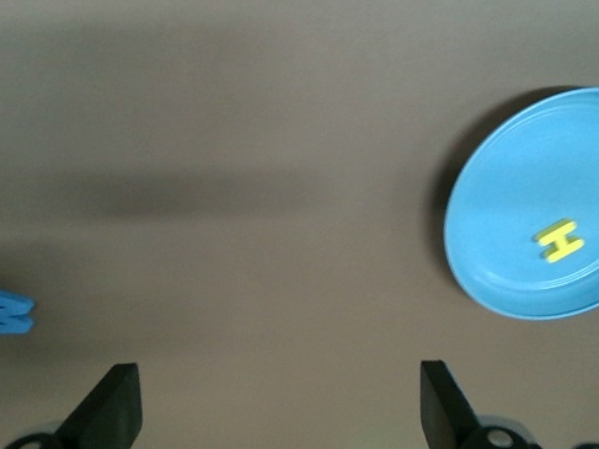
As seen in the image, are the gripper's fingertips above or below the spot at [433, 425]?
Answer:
above
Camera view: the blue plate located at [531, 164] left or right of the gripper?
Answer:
right
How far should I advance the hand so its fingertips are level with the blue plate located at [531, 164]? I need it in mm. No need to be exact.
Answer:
209 mm
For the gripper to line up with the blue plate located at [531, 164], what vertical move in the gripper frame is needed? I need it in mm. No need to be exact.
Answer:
60 mm up
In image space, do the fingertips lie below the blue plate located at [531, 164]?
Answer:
yes
